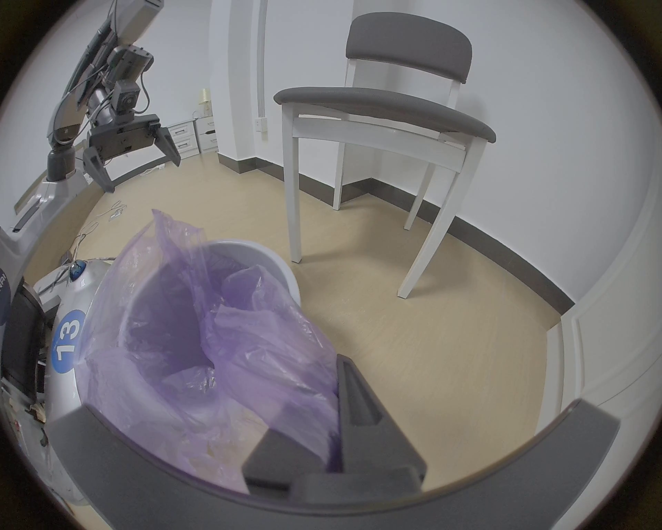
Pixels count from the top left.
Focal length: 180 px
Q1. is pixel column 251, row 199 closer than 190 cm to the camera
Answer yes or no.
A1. Yes.

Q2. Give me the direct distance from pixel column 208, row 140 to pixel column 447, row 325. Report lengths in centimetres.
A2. Roughly 286.1 cm.

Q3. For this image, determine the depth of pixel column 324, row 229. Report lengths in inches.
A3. Roughly 26.7 in.

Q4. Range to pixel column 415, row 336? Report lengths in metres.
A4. Roughly 0.401 m.

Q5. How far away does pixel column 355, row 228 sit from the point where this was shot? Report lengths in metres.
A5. Roughly 0.700 m.

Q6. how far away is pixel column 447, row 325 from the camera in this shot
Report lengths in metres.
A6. Roughly 0.424 m.

